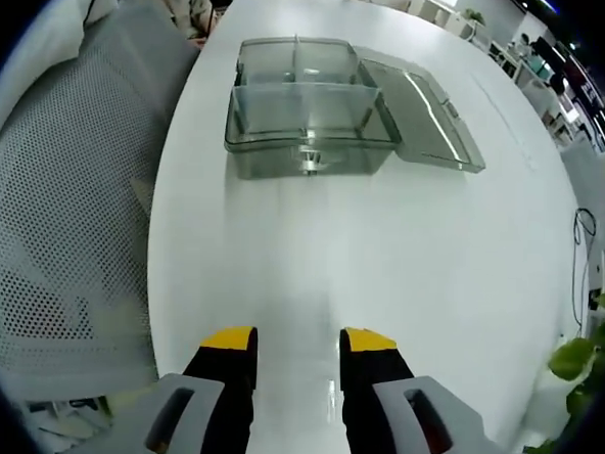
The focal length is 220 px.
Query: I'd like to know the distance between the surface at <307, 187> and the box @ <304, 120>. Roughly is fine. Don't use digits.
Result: Sixty-two millimetres
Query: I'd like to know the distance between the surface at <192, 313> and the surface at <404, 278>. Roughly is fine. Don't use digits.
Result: One hundred fifty-five millimetres
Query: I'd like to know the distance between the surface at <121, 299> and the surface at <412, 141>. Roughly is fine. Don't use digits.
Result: Two hundred sixty-one millimetres
